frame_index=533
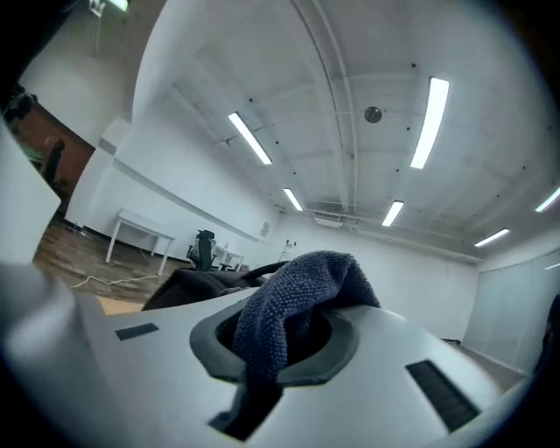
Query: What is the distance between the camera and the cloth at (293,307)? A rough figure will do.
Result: 6 cm.
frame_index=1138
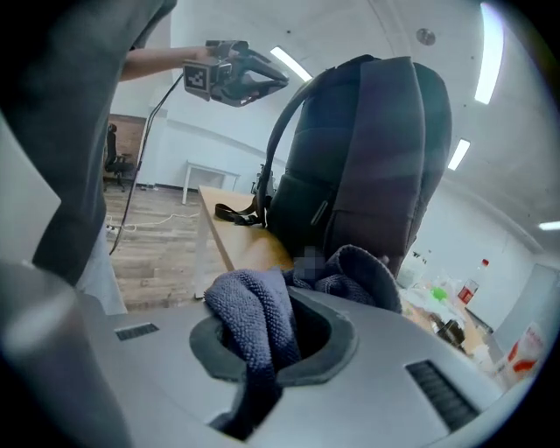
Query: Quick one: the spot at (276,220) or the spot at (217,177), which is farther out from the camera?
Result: The spot at (217,177).
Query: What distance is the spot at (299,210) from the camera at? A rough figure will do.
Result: 24 cm.
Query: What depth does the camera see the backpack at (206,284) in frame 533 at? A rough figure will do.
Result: 13 cm.
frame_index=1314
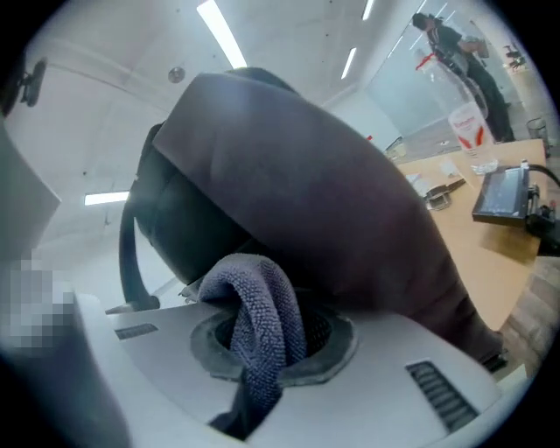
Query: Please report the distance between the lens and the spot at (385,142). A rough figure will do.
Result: 365 cm.
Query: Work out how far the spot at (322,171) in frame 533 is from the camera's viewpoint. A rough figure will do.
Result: 320 cm.
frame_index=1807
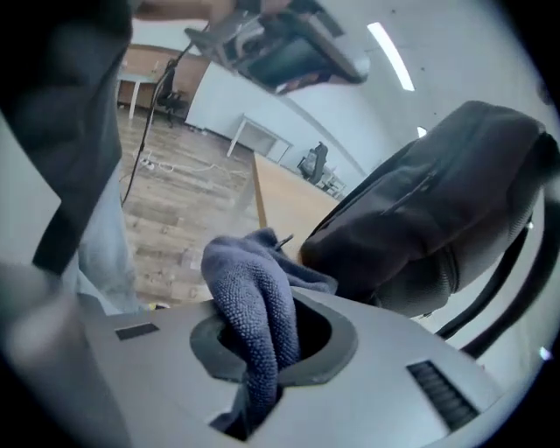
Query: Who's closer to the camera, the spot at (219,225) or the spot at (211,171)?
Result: The spot at (219,225).
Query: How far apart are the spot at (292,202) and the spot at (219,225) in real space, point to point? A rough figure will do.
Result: 95 cm.
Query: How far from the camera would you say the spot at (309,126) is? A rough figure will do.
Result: 278 cm.
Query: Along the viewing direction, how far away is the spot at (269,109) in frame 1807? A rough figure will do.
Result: 240 cm.
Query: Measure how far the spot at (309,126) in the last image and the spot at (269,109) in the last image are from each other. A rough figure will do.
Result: 103 cm.
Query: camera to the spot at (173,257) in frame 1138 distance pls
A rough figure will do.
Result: 101 cm.
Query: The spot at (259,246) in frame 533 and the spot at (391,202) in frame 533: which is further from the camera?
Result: The spot at (259,246) in frame 533.
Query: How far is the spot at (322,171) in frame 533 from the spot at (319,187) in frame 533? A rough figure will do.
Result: 67 cm.
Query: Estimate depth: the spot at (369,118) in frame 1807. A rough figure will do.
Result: 260 cm.
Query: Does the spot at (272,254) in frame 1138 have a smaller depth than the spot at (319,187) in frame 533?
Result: Yep.
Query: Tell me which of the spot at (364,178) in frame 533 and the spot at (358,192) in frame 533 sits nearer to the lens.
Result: The spot at (364,178) in frame 533.
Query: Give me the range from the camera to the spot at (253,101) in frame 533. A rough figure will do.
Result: 194 cm.
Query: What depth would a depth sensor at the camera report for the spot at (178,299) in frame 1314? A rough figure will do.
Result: 248 cm.
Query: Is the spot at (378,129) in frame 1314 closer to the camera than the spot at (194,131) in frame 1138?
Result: Nope.
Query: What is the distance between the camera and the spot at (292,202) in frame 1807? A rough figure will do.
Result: 35 cm.
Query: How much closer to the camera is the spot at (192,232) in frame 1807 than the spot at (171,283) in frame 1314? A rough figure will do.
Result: 168 cm.
